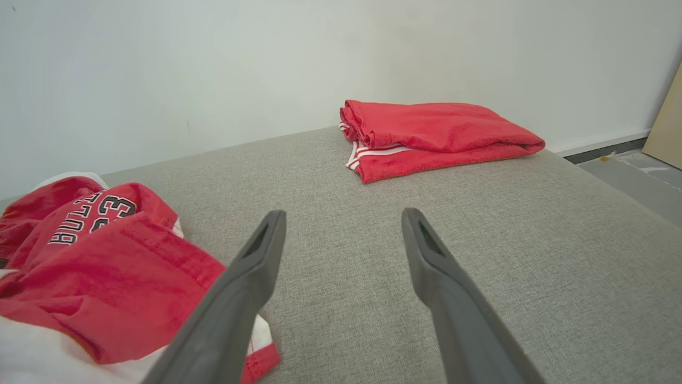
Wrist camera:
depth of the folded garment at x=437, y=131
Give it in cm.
32.5
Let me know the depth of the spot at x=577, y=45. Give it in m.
0.655
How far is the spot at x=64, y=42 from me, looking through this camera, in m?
0.494
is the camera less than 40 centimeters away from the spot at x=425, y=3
No.
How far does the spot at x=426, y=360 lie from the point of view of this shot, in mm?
152
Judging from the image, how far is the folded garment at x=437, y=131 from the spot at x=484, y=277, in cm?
18.6
